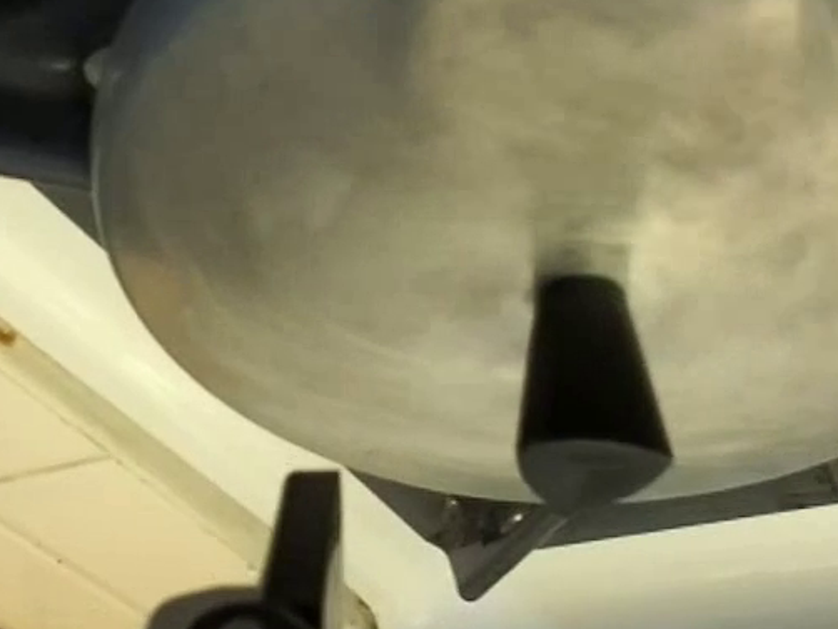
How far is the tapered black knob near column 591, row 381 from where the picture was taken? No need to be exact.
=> Close to 18 cm.
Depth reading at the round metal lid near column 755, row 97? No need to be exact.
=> The round metal lid near column 755, row 97 sits about 16 cm away.
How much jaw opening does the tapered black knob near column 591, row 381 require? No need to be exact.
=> Looks like 2 cm.
